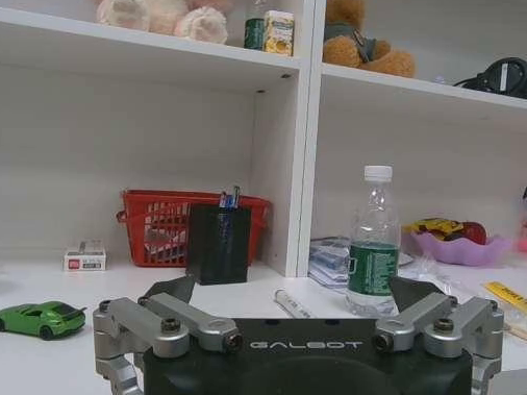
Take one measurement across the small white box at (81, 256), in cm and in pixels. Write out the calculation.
True size ~ 5.6 cm
Opposite edges: (65, 256), (105, 256)
Size in pixels = 105 - 65 = 40 px
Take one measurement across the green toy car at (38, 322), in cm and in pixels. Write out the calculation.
True size ~ 2.7 cm
Opposite edges: (38, 304), (38, 335)
Size in pixels = 335 - 304 = 31 px
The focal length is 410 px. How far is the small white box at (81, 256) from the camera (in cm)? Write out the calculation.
Depth = focal length * true size / size in pixels = 410 * 5.6 / 40 = 57.4 cm
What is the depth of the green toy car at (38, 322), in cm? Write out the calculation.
Depth = focal length * true size / size in pixels = 410 * 2.7 / 31 = 35.7 cm
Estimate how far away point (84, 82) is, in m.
0.754
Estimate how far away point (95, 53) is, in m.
0.614
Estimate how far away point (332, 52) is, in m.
0.674
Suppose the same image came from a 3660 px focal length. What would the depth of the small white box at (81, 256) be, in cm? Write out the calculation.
Depth = focal length * true size / size in pixels = 3660 * 5.6 / 40 = 512.4 cm
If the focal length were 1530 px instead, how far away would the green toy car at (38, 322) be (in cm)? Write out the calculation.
Depth = focal length * true size / size in pixels = 1530 * 2.7 / 31 = 133.3 cm
